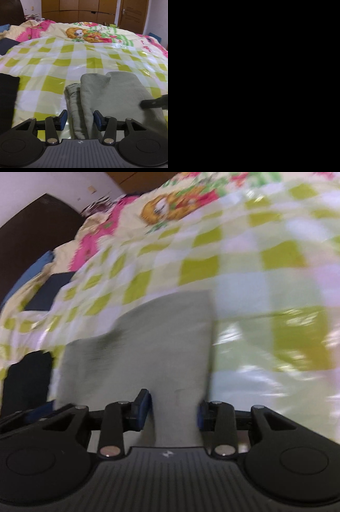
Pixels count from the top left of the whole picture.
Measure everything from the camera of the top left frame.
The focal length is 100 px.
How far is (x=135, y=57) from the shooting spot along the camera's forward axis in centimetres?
44.4

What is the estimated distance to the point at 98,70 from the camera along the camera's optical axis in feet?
0.989

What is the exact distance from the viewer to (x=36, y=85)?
9.25 inches

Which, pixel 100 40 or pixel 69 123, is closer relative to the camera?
pixel 69 123

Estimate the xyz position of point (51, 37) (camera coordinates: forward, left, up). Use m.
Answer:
(0.493, 0.186, 0.272)

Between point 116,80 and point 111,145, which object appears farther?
point 116,80

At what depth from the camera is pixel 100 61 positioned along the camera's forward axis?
0.331m

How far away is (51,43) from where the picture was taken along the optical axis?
17.72 inches

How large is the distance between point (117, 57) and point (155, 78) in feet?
0.643

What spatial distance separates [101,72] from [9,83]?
10.62 inches

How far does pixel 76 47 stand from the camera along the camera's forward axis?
40.4 centimetres

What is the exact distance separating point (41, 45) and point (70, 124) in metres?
0.439

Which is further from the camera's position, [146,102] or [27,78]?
[27,78]

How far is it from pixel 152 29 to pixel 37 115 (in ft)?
10.572

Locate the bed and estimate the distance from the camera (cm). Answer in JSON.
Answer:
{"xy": [56, 62], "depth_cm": 32.1}

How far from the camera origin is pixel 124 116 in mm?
169

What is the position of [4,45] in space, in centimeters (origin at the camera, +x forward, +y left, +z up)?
(40.9, 48.9, 25.2)

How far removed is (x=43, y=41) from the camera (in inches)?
19.04
